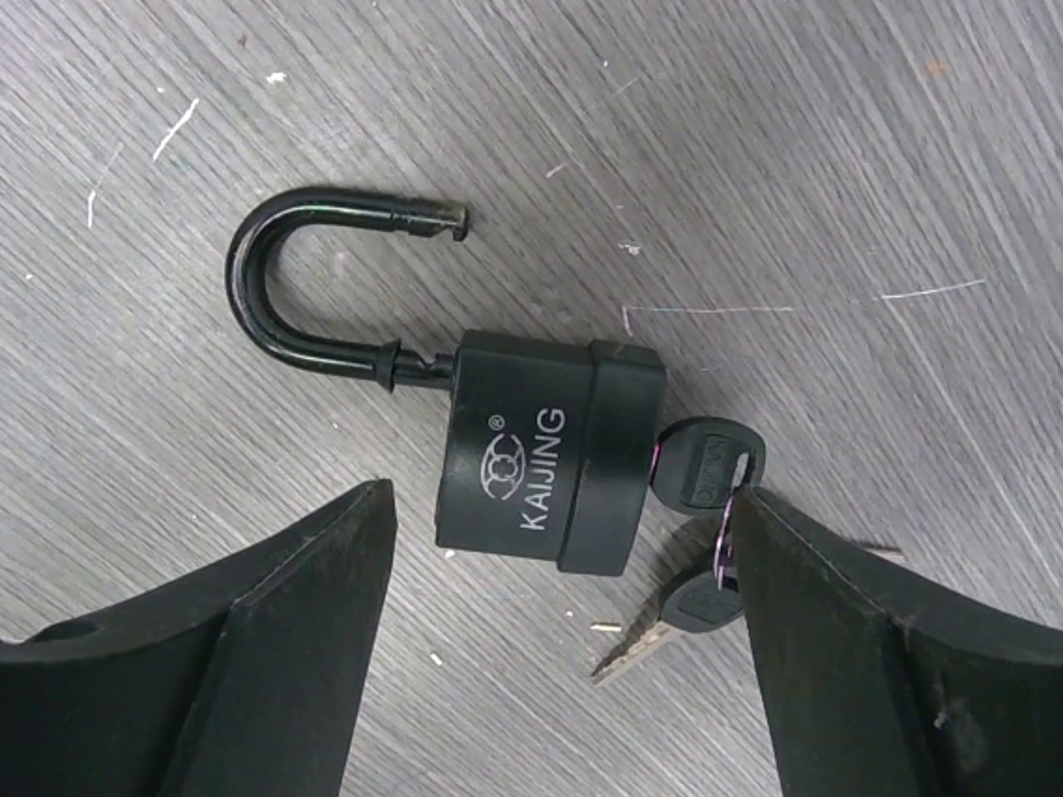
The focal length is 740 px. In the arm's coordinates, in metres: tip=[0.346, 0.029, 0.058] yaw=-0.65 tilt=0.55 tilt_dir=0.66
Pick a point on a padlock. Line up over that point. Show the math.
Padlock: pixel (551, 444)
Going straight down, the gripper lands at: (548, 459)
Offset right in the image ~ 0.000 m
Offset up in the image ~ 0.003 m
Image right, in the arm's axes = (cos(yaw), sin(yaw)) = (cos(-0.65), sin(-0.65)) = (0.796, -0.605)
Image up, in the arm's axes = (-sin(yaw), cos(yaw)) = (0.605, 0.796)
Move = offset right * image right + offset up * image up = 0.000 * (0.796, -0.605) + 0.003 * (0.605, 0.796) = (0.002, 0.002) m
Goal = tip + move = (0.346, 0.029) + (0.002, 0.002) = (0.348, 0.031) m
Length of the move = sqrt(0.002**2 + 0.002**2) = 0.003 m
Lined up before the move (within 0.02 m)? 0.003 < 0.02, so yes
